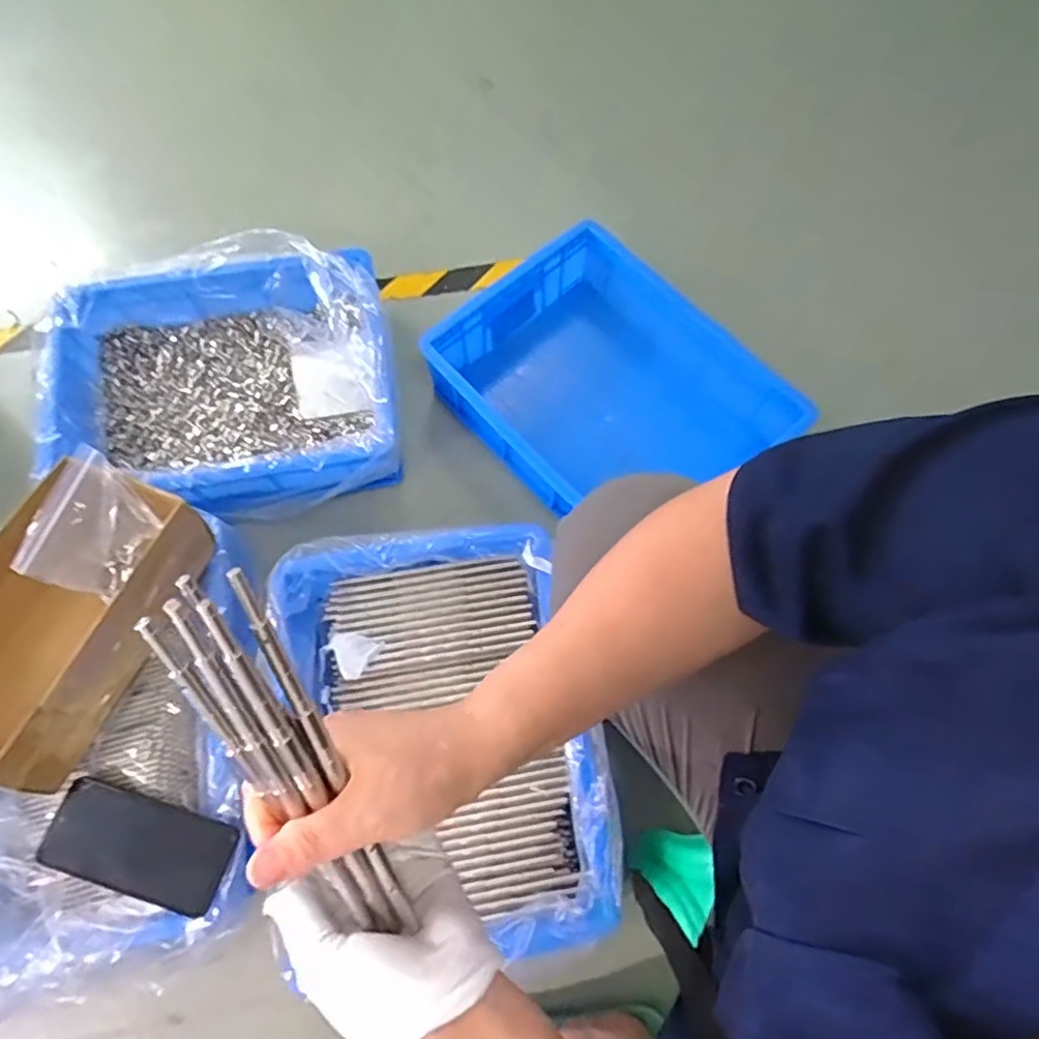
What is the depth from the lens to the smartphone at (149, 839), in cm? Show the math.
Edge pixels: (54, 814), (224, 875)
Actual size across the line of sight ≈ 16.8 cm
Apparent size = sqrt((224 - 54)^2 + (875 - 814)^2) = 181 px
Focal length ≈ 650 px
Depth = focal length * actual size / apparent size = 650 * 16.8 / 181 = 60.3 cm
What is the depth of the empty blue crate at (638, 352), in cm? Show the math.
Edge pixels: (421, 340), (816, 417)
Actual size across the line of sight ≈ 52.4 cm
Apparent size = sqrt((816 - 421)^2 + (417 - 340)^2) = 402 px
Depth = focal length * actual size / apparent size = 650 * 52.4 / 402 = 84.7 cm
